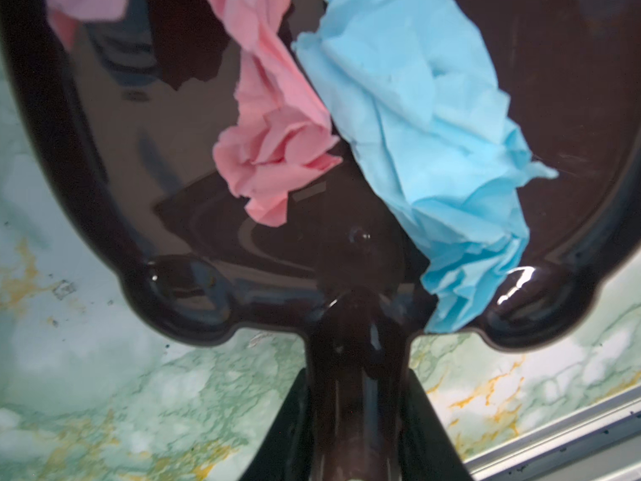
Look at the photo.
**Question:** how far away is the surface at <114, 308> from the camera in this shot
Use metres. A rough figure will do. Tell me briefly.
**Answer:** Around 0.13 m.

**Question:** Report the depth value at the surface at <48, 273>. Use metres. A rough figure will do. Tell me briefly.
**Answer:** It's about 0.13 m away.

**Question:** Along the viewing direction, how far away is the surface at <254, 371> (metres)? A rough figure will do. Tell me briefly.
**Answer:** Around 0.13 m.

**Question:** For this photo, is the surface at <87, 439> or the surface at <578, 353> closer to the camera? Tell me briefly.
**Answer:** The surface at <578, 353> is closer to the camera.

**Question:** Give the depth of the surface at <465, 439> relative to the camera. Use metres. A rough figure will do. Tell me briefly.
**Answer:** It's 0.14 m away.

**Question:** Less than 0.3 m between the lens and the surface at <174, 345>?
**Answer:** yes

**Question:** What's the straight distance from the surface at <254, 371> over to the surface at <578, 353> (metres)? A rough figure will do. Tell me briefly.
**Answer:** Just about 0.15 m.

